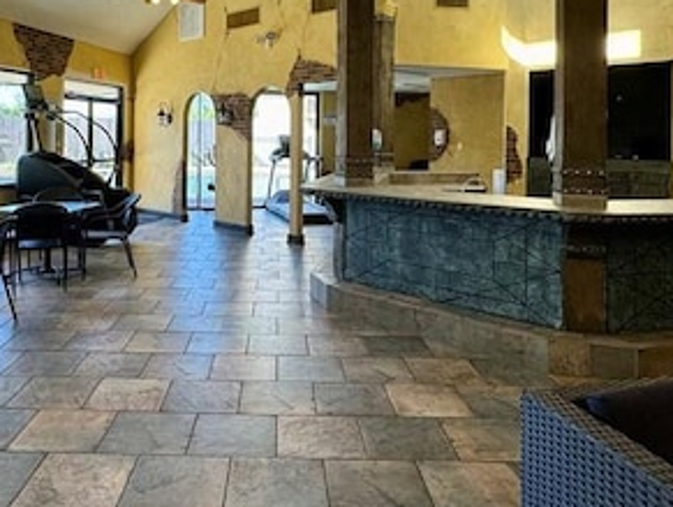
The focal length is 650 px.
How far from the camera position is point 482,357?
4309 mm

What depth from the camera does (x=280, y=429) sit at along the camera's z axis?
127 inches

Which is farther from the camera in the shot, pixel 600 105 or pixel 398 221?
pixel 398 221

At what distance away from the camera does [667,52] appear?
7588 millimetres

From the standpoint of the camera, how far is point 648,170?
26.7ft

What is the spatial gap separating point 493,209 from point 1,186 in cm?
672

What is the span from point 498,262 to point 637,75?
502 cm

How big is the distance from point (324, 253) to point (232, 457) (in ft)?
17.1

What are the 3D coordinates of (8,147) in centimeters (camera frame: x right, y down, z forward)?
(-449, -145, 829)

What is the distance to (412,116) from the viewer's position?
1208 cm

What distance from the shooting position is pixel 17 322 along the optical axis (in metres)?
4.75

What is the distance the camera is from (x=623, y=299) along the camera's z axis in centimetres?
414

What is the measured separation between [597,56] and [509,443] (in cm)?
237

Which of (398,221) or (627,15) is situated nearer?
(398,221)

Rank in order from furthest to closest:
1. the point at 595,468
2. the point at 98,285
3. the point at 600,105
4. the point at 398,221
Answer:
the point at 98,285, the point at 398,221, the point at 600,105, the point at 595,468

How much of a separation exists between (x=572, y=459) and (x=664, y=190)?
6.98 m

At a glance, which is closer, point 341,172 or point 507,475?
point 507,475

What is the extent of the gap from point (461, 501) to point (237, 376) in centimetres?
158

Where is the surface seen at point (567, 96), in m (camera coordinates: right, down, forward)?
(1.41, -1.00, 4.05)

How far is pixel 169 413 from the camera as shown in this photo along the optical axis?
3.35m

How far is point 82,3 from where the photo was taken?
8.04m

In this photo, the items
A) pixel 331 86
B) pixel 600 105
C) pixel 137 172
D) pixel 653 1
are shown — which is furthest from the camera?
pixel 137 172

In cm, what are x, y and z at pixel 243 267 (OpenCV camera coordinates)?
(-103, 10, 708)
